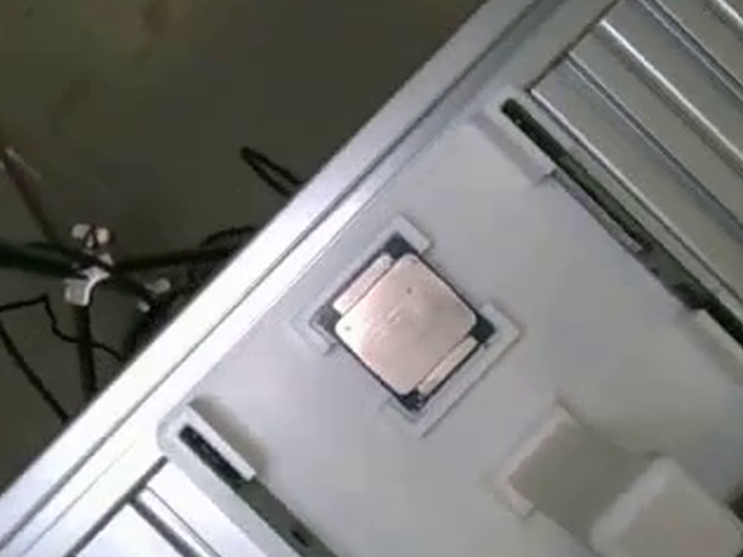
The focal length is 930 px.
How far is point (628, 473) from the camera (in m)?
0.23
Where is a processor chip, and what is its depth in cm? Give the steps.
Pixel: (407, 327)
Edges: (355, 275), (453, 370)
Size in the image = sqrt((453 - 355)**2 + (370 - 275)**2) = 136 px
Actual size ~ 5.1 cm
Distance from the camera = focal length * actual size / size in the image = 930 * 5.1 / 136 = 34.9 cm
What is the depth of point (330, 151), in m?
1.23
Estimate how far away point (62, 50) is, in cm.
125.2
